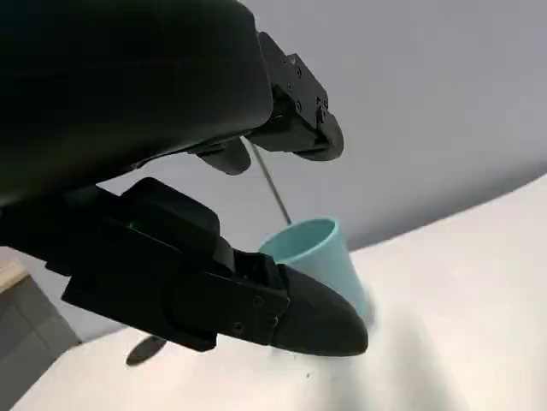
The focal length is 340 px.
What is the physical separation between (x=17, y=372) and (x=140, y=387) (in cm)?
105.1

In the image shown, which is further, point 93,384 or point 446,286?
point 93,384

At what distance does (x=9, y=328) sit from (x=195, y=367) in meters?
1.097

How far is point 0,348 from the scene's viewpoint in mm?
1061

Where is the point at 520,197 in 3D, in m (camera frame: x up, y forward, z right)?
(0.011, 0.371, 0.271)

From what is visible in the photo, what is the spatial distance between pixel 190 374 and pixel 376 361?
0.204m

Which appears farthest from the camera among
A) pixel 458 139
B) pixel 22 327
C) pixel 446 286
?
pixel 22 327

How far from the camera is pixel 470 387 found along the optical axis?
20.6 centimetres

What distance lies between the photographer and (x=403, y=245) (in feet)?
1.298

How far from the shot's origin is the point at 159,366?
0.399 m

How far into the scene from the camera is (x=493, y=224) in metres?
0.349

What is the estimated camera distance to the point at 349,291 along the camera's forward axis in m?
0.272

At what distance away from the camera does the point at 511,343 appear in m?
0.220

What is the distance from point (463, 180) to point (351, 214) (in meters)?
0.146

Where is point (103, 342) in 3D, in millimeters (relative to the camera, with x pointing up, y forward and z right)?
(-223, 547, -286)

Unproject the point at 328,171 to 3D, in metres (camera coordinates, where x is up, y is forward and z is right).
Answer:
(0.047, 0.449, 0.067)

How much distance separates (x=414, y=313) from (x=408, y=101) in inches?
9.77

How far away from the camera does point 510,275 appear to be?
27.5cm

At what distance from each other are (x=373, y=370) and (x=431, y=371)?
1.64 inches

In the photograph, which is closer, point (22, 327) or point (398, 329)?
point (398, 329)

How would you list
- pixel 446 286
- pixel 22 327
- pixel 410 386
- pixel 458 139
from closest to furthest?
pixel 410 386 → pixel 446 286 → pixel 458 139 → pixel 22 327

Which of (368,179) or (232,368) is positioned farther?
(368,179)

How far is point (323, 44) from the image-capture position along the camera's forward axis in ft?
1.290
